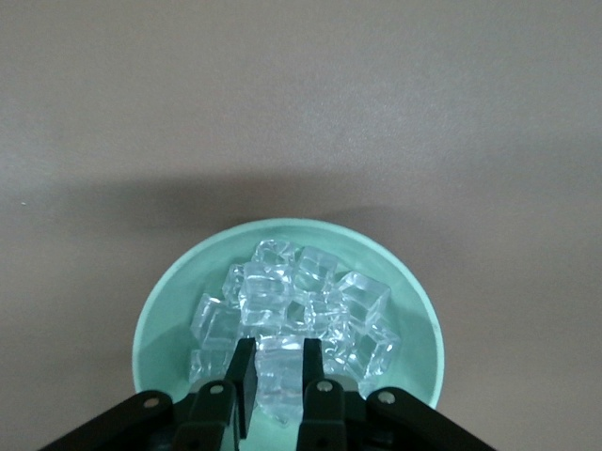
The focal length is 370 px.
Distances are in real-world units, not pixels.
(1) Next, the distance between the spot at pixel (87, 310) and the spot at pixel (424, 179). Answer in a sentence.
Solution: The real-world distance between the spot at pixel (87, 310) and the spot at pixel (424, 179) is approximately 20.6 centimetres.
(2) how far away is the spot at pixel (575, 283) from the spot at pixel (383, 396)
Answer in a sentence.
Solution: The vector from the spot at pixel (383, 396) to the spot at pixel (575, 283) has a length of 16.6 centimetres.
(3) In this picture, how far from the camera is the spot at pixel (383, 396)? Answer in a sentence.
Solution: Seen from the camera, the spot at pixel (383, 396) lies at a depth of 10.9 centimetres.
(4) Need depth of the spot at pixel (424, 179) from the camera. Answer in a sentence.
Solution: Relative to the camera, the spot at pixel (424, 179) sits at a depth of 19.7 centimetres.
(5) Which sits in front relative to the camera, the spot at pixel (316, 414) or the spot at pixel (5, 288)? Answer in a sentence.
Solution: Of the two, the spot at pixel (316, 414) and the spot at pixel (5, 288), the one nearest the camera is the spot at pixel (316, 414).
